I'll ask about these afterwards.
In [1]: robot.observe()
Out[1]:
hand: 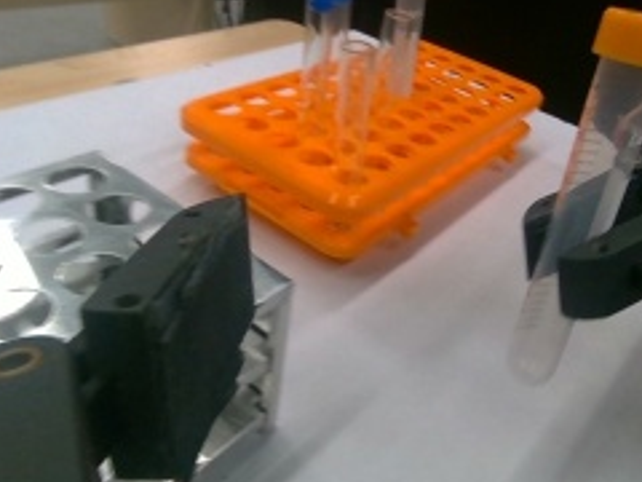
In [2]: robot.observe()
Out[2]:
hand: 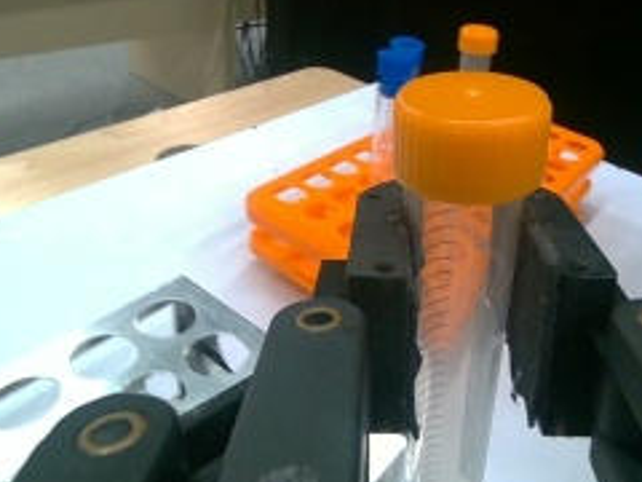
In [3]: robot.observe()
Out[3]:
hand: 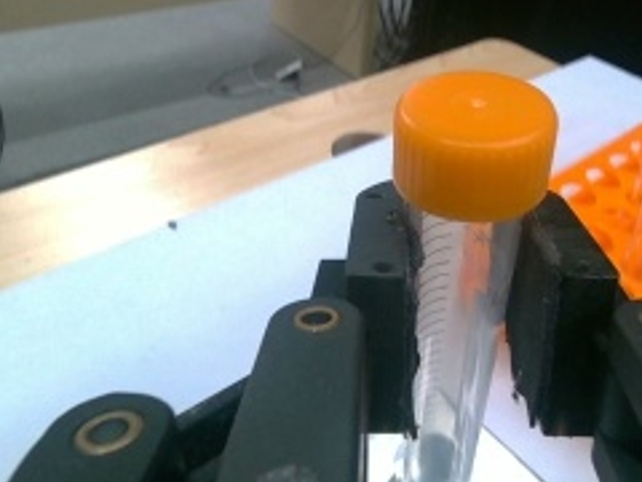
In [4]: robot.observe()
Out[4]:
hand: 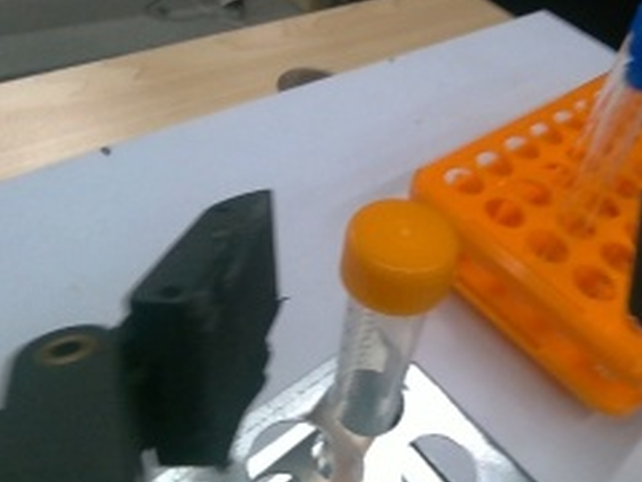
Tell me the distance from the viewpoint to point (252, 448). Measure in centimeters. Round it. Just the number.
13

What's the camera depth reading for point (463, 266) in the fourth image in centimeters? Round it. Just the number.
24

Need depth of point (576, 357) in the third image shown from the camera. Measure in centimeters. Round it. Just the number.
8

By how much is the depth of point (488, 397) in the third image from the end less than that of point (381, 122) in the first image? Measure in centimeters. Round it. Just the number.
24

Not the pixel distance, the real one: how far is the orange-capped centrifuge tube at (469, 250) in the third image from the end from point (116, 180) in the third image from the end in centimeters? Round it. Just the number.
35

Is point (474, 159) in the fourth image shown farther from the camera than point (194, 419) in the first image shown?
yes

